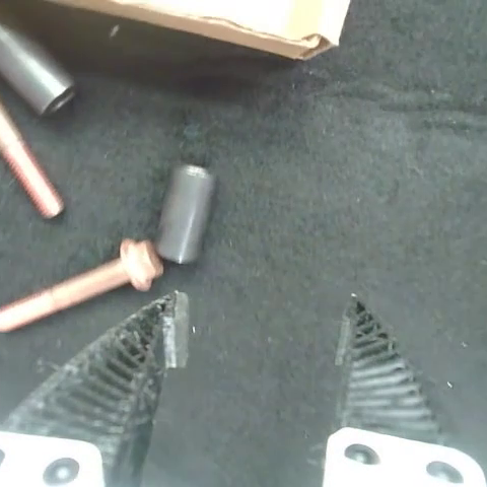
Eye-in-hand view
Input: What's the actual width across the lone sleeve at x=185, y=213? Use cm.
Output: 1.8 cm or so.
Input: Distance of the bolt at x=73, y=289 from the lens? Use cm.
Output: Its depth is about 18.5 cm.
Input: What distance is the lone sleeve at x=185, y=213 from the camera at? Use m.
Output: Close to 0.176 m.
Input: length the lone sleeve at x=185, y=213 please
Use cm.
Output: I'd guess 3.9 cm.
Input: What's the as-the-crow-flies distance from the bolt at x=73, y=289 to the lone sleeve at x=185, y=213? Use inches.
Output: About 2.2 in apart.
